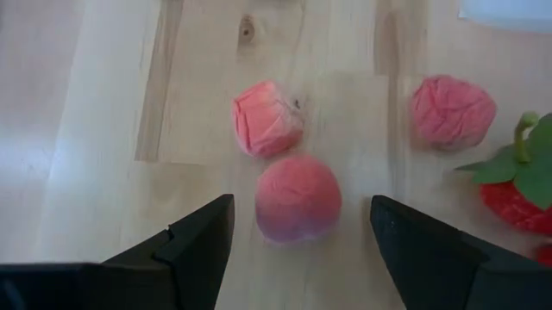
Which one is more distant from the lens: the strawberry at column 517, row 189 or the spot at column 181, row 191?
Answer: the spot at column 181, row 191
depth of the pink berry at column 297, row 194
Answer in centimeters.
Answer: The depth is 9.5 cm.
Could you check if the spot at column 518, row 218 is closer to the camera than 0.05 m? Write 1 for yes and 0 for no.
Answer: 0
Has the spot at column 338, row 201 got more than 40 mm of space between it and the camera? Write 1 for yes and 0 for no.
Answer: 1
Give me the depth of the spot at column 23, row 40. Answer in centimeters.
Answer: Around 15.2 cm.
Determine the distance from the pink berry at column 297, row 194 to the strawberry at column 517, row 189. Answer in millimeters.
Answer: The distance is about 72 mm.
